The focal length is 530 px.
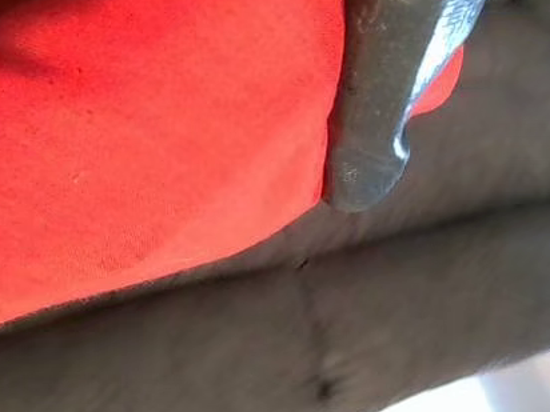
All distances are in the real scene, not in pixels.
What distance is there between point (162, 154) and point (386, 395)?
701 mm

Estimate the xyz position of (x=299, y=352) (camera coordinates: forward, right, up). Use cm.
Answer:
(67.2, 3.0, -18.5)

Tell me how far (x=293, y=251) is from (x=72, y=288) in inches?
25.84

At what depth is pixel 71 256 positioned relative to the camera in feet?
0.195

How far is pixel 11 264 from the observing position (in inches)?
2.32

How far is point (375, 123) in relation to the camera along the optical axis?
0.215 ft

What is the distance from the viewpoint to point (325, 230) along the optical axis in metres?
0.719

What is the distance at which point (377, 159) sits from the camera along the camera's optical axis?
7.3 centimetres

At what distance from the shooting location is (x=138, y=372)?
1.949 ft

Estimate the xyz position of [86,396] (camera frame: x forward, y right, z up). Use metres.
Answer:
(0.571, -0.207, -0.208)

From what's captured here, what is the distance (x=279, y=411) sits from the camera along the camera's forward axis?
65.9 cm

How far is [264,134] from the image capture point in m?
0.060

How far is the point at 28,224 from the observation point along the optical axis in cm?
5.6

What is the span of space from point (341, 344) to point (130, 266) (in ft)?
2.132

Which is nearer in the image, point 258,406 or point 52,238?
point 52,238

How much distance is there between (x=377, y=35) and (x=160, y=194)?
0.029 metres

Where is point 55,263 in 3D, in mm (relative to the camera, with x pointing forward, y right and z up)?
(60, -25, -7)

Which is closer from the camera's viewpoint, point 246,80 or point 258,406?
point 246,80

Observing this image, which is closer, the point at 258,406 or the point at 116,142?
the point at 116,142

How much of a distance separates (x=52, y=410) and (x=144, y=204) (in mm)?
590
